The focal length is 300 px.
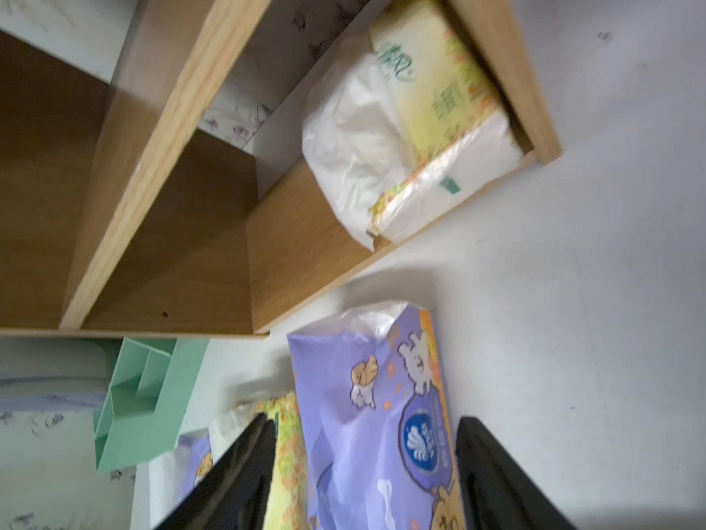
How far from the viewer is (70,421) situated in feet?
1.869

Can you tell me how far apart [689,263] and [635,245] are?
1.9 centimetres

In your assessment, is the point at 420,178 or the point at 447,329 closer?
the point at 420,178

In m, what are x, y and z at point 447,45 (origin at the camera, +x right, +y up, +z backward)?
(0.048, 0.103, -0.149)

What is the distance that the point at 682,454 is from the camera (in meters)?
0.121

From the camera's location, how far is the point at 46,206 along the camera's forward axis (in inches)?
9.56

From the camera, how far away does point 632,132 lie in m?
0.148

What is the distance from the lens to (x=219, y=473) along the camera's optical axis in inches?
2.55

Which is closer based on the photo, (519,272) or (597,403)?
(597,403)

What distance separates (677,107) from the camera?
0.456 feet

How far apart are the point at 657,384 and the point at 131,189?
24.4 centimetres

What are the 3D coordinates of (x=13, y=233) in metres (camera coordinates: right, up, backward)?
(-0.250, 0.022, -0.223)

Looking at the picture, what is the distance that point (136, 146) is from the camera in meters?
0.132

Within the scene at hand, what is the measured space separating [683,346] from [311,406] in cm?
18.4

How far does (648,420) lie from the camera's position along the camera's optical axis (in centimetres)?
12.9

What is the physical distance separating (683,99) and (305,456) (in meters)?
0.283

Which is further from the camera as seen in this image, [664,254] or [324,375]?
[324,375]

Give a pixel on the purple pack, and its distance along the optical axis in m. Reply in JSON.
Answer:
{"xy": [359, 366], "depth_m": 0.178}
